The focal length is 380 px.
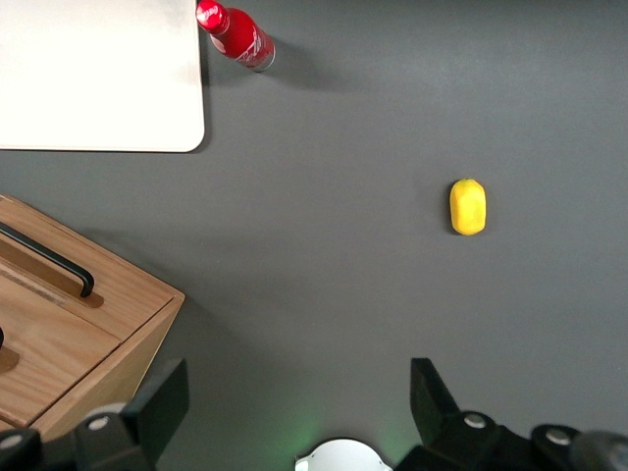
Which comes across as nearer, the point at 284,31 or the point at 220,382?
the point at 284,31

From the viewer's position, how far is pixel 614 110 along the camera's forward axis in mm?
521

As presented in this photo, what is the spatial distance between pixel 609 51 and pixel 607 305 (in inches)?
14.90

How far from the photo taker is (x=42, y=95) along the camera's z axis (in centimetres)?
56.7

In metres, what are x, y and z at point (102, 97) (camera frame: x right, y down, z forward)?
(-0.324, -0.207, 0.562)

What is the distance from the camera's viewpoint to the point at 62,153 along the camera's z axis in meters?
0.591

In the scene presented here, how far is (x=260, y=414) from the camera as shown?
699 millimetres

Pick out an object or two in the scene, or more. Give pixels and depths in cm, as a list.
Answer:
- cream-white tray (98, 88): 55.9 cm
- coke bottle (235, 34): 39.5 cm
- wooden cabinet (69, 313): 46.8 cm

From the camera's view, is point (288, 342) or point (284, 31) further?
point (288, 342)

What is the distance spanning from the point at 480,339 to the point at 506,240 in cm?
17.2

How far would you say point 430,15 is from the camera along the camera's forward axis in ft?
1.654

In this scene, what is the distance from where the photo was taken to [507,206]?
22.30 inches

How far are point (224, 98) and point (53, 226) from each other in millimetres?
347

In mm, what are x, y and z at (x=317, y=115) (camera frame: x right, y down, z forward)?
(-2, -175, 549)

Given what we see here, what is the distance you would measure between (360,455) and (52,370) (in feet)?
1.699

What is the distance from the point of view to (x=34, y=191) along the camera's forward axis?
0.612 meters

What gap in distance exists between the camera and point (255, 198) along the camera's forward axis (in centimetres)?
58.9

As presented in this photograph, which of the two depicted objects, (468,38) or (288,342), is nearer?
(468,38)
